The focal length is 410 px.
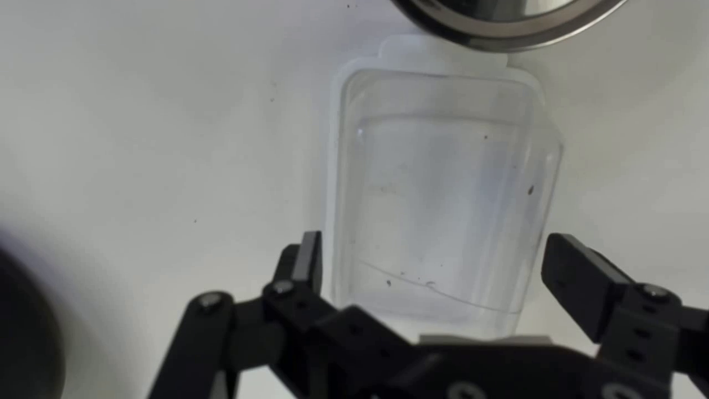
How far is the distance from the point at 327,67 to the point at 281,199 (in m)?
0.083

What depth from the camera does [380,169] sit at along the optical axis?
0.760 feet

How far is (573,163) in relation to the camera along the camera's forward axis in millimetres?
222

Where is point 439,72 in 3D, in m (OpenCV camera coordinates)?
(0.042, -0.065, 0.206)

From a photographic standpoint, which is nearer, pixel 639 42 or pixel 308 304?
pixel 308 304

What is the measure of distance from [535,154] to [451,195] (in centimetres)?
5.0

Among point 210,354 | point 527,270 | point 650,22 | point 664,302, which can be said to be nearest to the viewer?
point 210,354

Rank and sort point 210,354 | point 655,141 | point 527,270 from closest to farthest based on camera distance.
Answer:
point 210,354, point 655,141, point 527,270

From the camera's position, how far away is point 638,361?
0.275 ft

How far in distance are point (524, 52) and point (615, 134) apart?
0.067 m

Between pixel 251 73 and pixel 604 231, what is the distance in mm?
219

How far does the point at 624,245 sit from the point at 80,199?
33.7cm

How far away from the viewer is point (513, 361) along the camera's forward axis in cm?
9.1

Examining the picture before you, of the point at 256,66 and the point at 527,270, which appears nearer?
the point at 256,66

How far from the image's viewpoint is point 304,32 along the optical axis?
0.668 ft

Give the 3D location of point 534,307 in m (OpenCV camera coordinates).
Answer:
(0.116, 0.070, 0.266)

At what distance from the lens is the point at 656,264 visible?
0.803 feet

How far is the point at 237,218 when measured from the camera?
25.7 centimetres

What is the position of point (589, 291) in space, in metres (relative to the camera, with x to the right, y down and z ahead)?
(0.076, 0.030, 0.133)

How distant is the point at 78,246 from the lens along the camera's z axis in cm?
27.8

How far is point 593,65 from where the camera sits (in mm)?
199

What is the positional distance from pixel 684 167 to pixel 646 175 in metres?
0.019

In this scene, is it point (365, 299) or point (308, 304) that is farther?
point (365, 299)
